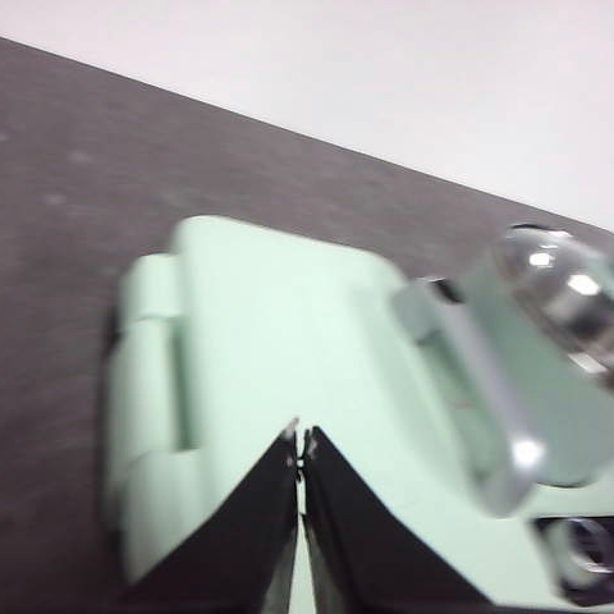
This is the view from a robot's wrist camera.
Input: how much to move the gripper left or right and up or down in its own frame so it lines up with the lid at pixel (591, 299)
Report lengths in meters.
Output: right: 0.175, then down: 0.048
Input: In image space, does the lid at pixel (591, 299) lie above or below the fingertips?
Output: above
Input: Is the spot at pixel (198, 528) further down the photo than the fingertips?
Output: yes
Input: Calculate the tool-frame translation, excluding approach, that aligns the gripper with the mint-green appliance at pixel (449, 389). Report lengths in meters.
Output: right: 0.080, then down: 0.083
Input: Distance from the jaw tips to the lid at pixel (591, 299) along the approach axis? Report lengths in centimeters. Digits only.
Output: 22.8
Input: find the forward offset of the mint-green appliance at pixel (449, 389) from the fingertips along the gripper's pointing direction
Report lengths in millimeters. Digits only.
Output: 178
